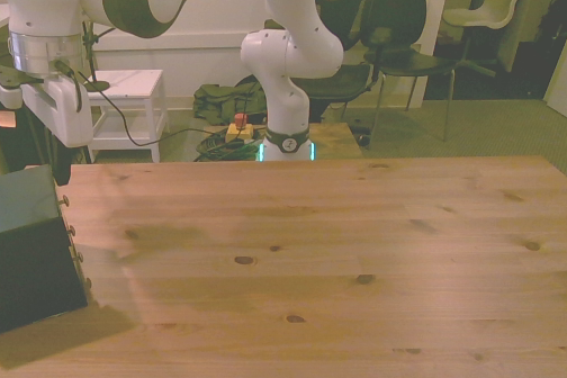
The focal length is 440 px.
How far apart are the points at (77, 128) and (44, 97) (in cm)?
8.7
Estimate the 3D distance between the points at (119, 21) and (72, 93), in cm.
10.6
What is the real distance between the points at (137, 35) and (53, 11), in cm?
10.1
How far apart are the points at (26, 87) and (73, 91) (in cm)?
16.5
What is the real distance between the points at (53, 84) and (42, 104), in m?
0.070
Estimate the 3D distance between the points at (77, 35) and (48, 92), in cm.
8.3
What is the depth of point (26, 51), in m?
0.533
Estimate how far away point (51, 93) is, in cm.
54.5
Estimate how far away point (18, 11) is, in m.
0.517
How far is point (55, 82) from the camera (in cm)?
53.2
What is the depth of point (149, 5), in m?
0.518
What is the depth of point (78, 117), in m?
0.536
